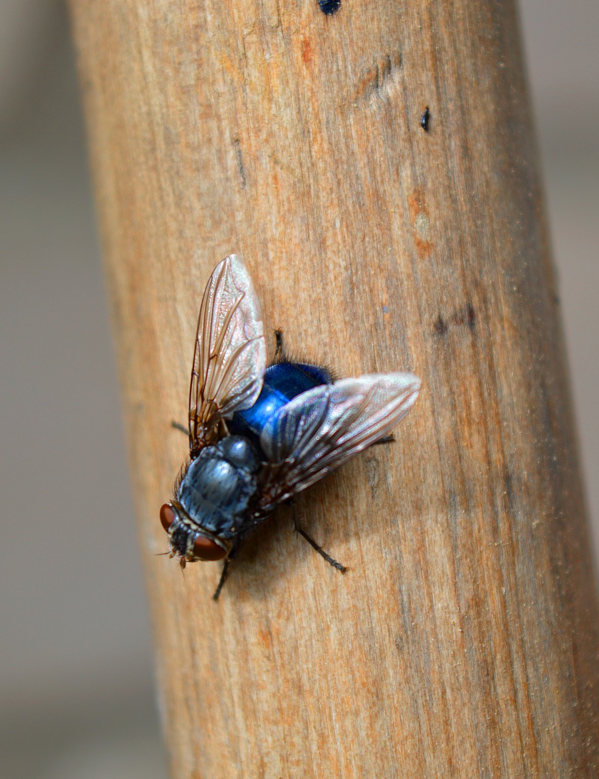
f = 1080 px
### How much distance separates the camera from the blue bottle fly at (262,425)?
4.8 cm

### I need the actual distance from the surface at (377,78) to the blue bottle fly at (262,425), not the on-screen one.
1.5 cm

### I want to know how far the surface at (217,205) is from the surface at (141,476).
1.3 cm

### Checking: how far is the surface at (217,205) from my camera right now?
4.4 cm

### does the surface at (377,78) sit further than 3.1 cm away from the lens
Return a boolean.
True

